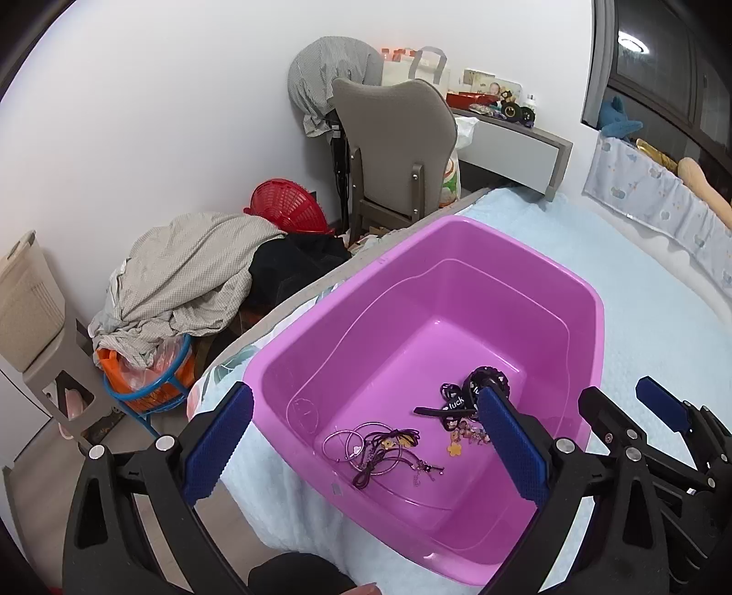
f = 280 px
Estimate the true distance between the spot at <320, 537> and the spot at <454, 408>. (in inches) About 9.5 inches.
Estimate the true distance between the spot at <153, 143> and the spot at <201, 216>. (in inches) About 14.2 inches.
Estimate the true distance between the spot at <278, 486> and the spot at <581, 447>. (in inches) About 12.5 inches.
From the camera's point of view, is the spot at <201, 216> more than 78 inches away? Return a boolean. False
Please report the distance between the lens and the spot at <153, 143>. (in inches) I'd estimate 25.1 inches.
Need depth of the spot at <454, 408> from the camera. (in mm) That's 353 millimeters.
